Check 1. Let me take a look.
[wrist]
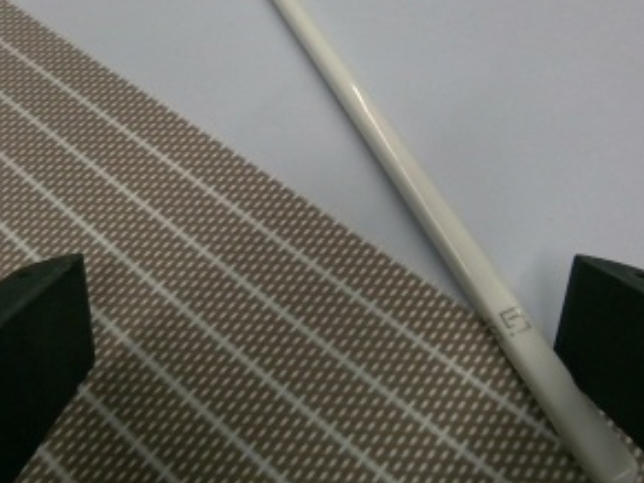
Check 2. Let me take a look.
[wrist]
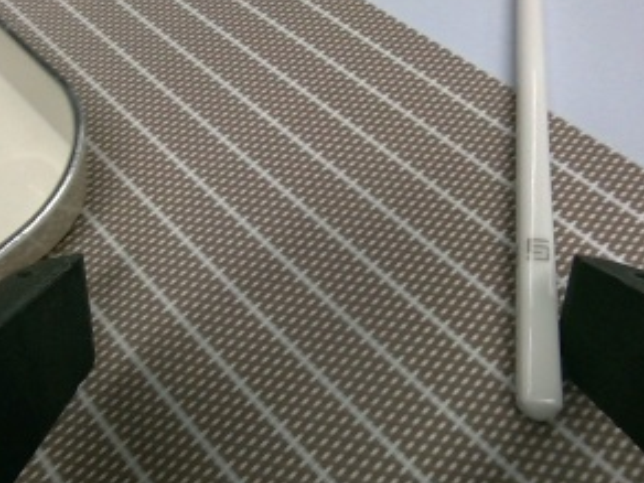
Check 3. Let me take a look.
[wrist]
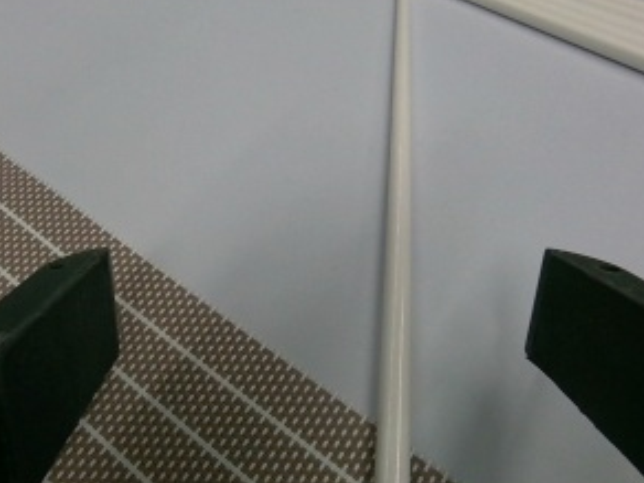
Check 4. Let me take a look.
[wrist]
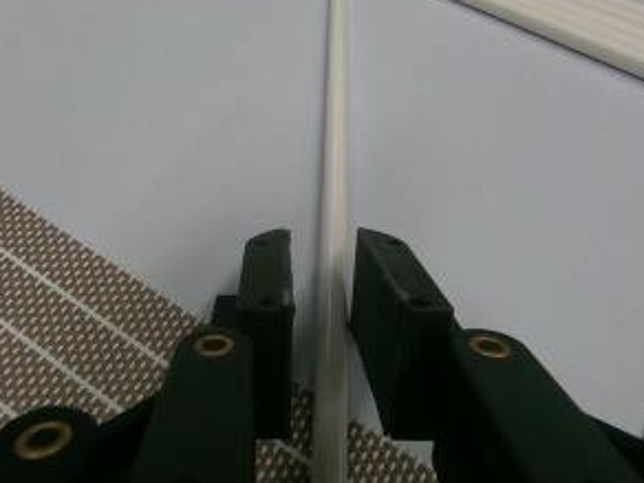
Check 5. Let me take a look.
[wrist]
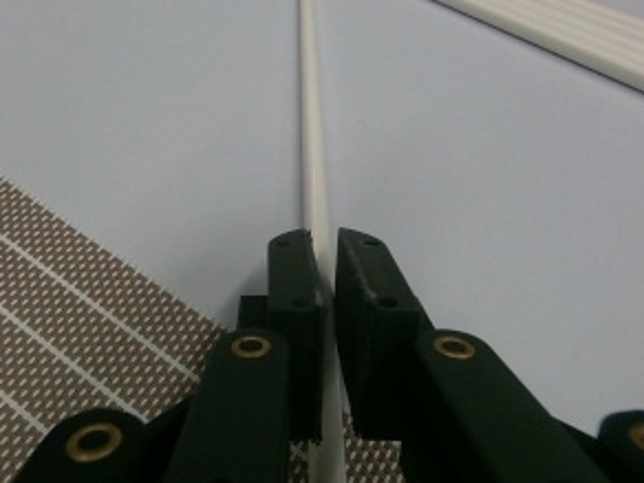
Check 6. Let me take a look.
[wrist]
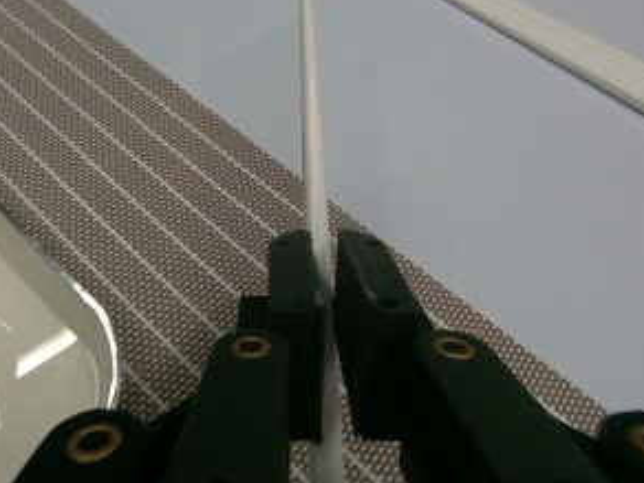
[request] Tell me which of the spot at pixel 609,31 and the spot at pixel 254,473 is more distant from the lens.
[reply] spot at pixel 609,31
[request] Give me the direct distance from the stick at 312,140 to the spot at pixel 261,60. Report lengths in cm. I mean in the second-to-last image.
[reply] 3.9
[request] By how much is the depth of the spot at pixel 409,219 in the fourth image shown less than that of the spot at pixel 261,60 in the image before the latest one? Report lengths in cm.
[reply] 2.7
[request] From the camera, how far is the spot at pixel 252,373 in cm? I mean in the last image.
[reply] 6.4
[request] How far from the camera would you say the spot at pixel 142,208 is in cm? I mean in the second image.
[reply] 11.6
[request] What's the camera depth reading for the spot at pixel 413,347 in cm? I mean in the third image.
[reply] 11.7
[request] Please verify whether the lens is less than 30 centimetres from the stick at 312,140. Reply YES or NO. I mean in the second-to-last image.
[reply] YES
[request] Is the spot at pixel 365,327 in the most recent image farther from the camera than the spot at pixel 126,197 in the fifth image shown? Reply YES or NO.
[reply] NO
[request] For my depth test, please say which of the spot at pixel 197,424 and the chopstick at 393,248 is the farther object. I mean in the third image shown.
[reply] chopstick at 393,248
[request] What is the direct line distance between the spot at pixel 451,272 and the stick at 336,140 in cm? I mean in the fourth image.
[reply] 5.0
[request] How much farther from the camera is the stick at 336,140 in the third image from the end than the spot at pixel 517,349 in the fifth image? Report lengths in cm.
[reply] 2.5
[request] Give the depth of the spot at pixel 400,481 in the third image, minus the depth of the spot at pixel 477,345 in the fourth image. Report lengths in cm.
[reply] 2.8
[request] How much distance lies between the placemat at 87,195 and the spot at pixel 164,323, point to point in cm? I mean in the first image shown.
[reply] 4.0
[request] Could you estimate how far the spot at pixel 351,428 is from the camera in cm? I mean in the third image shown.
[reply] 10.5
